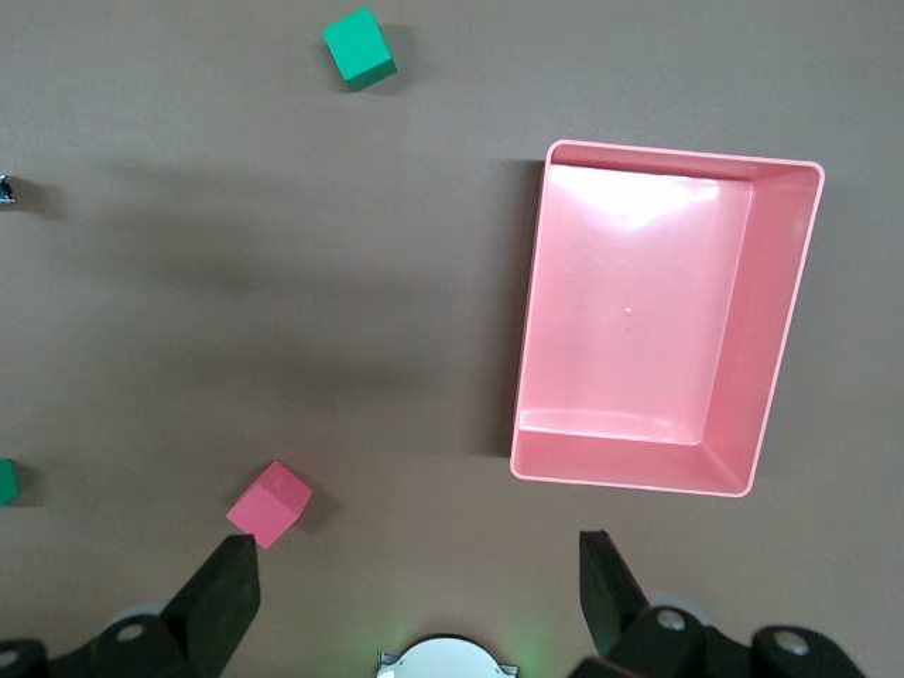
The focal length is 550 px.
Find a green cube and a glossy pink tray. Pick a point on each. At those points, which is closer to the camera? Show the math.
Green cube: at (356, 43), depth ~ 49.7 cm
Glossy pink tray: at (670, 253), depth ~ 58.3 cm
Depths: 49.7 < 58.3
Answer: green cube
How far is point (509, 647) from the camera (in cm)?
71.4
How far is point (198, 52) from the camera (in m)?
0.553
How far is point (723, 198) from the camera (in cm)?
56.7
